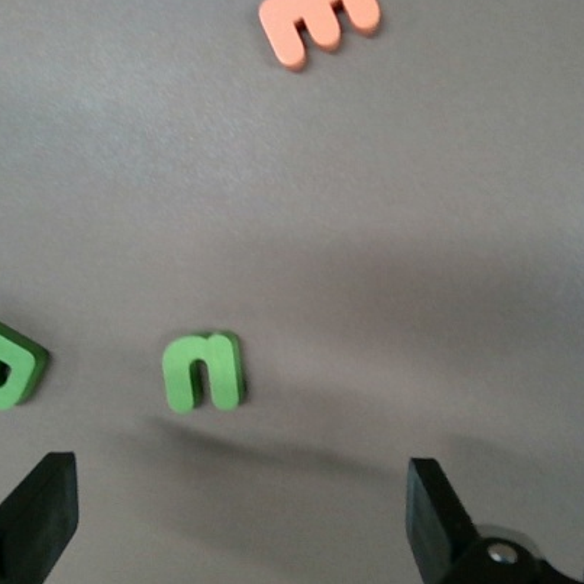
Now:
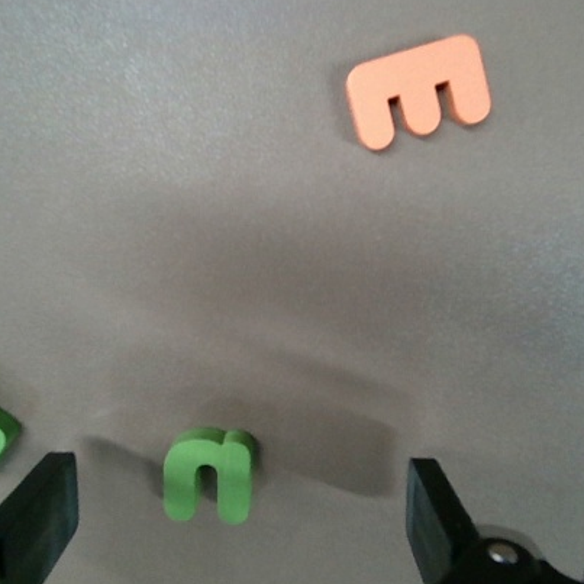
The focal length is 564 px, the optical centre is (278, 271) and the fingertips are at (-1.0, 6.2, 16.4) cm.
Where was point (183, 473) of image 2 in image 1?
[179, 367]
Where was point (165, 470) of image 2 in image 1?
[164, 365]
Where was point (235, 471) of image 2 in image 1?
[222, 363]
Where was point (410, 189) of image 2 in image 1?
[332, 97]
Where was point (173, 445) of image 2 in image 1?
[168, 346]
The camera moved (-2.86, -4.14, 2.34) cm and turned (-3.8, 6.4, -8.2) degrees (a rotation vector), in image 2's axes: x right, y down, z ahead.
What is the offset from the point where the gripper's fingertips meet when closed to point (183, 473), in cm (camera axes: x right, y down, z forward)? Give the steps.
Match in image 1: (179, 367)
Lens distortion: small
Corrected for the turn = (179, 367) rotated by (3.8, -6.4, 8.2) degrees = (103, 311)
Parallax in y = 311 - 473 = -162 px
Pixels from centre = 311 - 271 = 40 px
Depth = (focal length × move down - pixels from centre × move ahead) / parallax = (564 × (-4.14) - 40 × 2.34) / (-162) = (-2334.96 - 93.6) / (-162) = -2428.56 / (-162) = 15.0 cm
Right of the camera = (x - centre x) × depth / focal length = (183 - 278) × 15.0 / 564 = -2.5 cm
Down from the camera = (y - centre y) × depth / focal length = (473 - 271) × 15.0 / 564 = 5.4 cm
Offset = (right, down, depth) - fingertips = (-2.5, 5.4, 15.0) - (-1.0, 6.2, 16.4) = (-1.5, -0.8, -1.4) cm
Between the fingers? maybe
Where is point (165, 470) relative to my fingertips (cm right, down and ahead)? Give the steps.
Match in image 1: (164, 365)
Lens distortion: small
Corrected for the turn = (164, 365) rotated by (3.8, -6.4, 8.2) degrees = (88, 307)
Parallax in y = 307 - 470 = -163 px
Pixels from centre = 307 - 271 = 36 px
Depth = (focal length × move down - pixels from centre × move ahead) / parallax = (564 × (-4.14) - 36 × 2.34) / (-163) = (-2334.96 - 84.24) / (-163) = -2419.2 / (-163) = 14.8 cm
Right of the camera = (x - centre x) × depth / focal length = (165 - 278) × 14.8 / 564 = -3.0 cm
Down from the camera = (y - centre y) × depth / focal length = (470 - 271) × 14.8 / 564 = 5.2 cm
Offset = (right, down, depth) - fingertips = (-3.0, 5.2, 14.8) - (-1.0, 6.2, 16.4) = (-2.0, -1.0, -1.6) cm
Between the fingers? maybe
